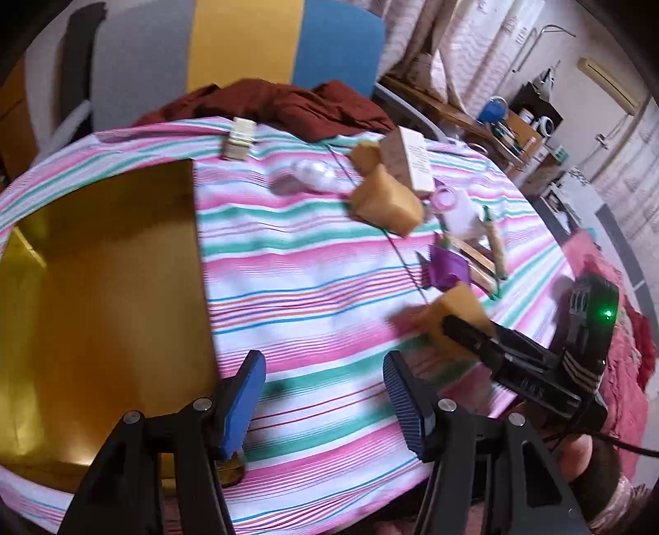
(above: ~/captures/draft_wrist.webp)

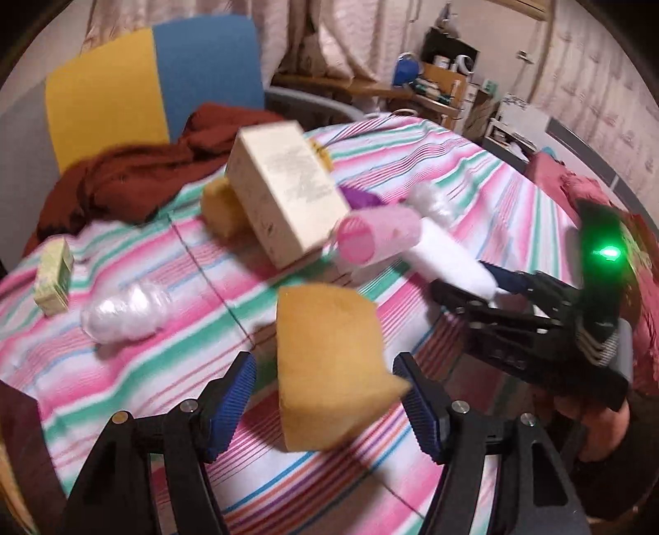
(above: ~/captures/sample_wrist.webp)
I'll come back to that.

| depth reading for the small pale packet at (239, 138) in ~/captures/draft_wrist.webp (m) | 0.271 |
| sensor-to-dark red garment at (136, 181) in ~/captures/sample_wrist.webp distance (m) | 0.192 |
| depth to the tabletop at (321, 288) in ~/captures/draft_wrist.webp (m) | 0.233 |
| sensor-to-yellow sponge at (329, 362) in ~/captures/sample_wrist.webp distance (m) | 0.094 |
